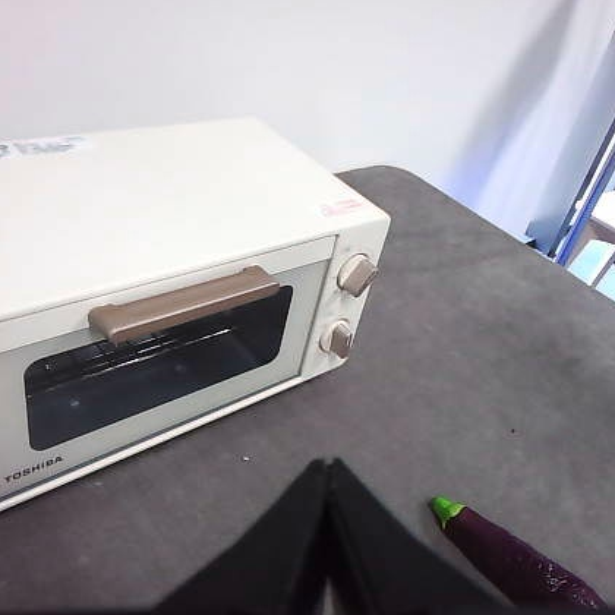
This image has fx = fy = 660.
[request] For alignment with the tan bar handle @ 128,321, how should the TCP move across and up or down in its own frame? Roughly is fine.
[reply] You'd move 12 cm to the left and 6 cm down.
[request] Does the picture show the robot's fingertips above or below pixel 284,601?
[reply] In the picture, the robot's fingertips are above pixel 284,601.
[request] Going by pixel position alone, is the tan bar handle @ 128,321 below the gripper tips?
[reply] No.
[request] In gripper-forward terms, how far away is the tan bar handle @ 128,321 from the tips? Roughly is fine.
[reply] The tan bar handle @ 128,321 is 29 cm ahead.
